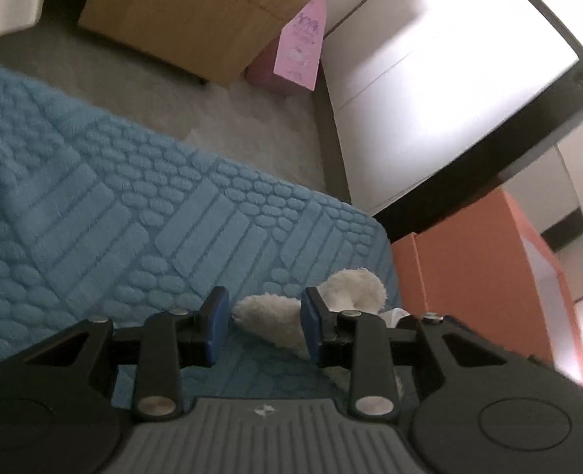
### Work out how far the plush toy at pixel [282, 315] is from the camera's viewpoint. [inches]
Estimated at 7.1 in.

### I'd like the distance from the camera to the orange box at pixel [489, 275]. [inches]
Around 10.0 in.

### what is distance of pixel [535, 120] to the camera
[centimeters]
Roughly 24.7 cm from the viewpoint.

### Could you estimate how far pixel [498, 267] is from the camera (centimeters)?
I'd estimate 25.1 cm.

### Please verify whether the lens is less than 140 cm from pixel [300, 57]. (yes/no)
Yes

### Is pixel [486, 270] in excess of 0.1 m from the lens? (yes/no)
Yes

